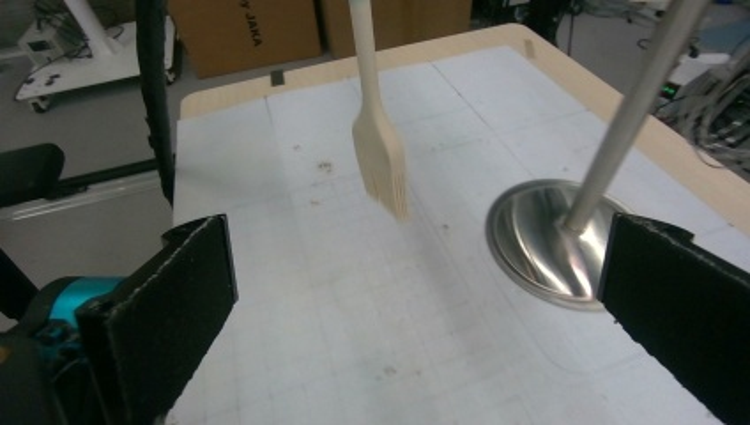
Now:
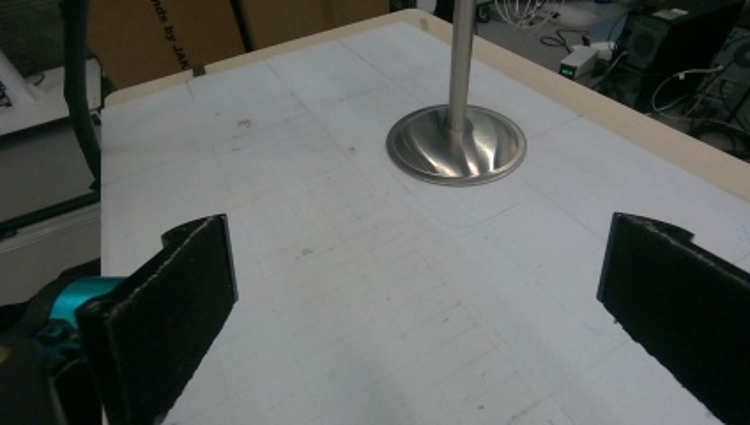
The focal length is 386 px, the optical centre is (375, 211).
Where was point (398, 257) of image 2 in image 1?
[496, 404]
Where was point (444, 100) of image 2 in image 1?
[557, 175]
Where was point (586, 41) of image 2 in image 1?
[694, 51]
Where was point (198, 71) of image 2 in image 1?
[277, 78]
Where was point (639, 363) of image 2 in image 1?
out of view
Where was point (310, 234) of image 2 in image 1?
[393, 345]
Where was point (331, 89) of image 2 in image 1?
[423, 133]
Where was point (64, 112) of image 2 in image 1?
[137, 70]
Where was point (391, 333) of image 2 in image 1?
out of view
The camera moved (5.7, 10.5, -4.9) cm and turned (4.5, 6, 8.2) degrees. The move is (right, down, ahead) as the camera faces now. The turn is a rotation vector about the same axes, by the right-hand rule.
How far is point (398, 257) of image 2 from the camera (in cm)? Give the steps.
Same point in image 1: (496, 404)
Lens distortion: small
Without the rotation = (496, 404) rotated by (-4.5, -6, -8.2) degrees = (485, 420)
Disparity in y = 420 - 257 = 163 px
Pixels from centre = 420 - 211 = 209 px
Depth = (focal length * move down - pixels from centre * move ahead) / disparity = (386 * 10.5 - 209 * (-4.9)) / 163 = (4053 - (-1024.1)) / 163 = 5077.1 / 163 = 31.1 cm
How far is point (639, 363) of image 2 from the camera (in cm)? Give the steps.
Same point in image 1: out of view, so can't triangulate
Depth: about 23.7 cm
